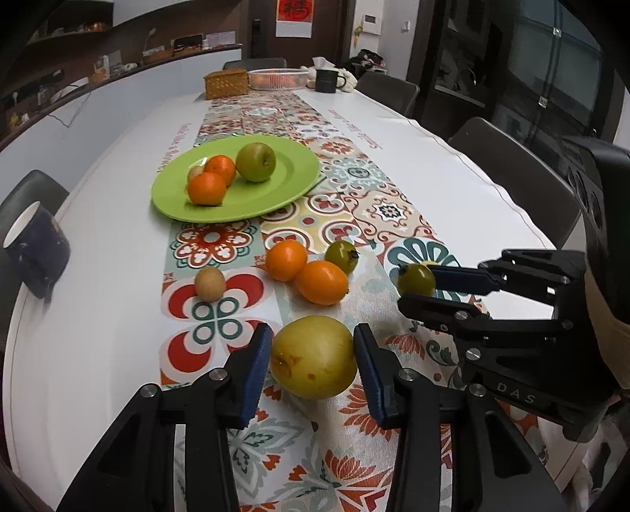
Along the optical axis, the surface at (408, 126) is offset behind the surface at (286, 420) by 0.409 metres.
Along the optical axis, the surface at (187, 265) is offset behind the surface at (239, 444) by 0.084 metres.
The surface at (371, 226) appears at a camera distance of 0.251 metres.
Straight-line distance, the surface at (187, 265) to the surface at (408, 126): 0.635 metres.
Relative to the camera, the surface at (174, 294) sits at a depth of 0.182 metres.
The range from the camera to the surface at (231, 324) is 0.171 metres.
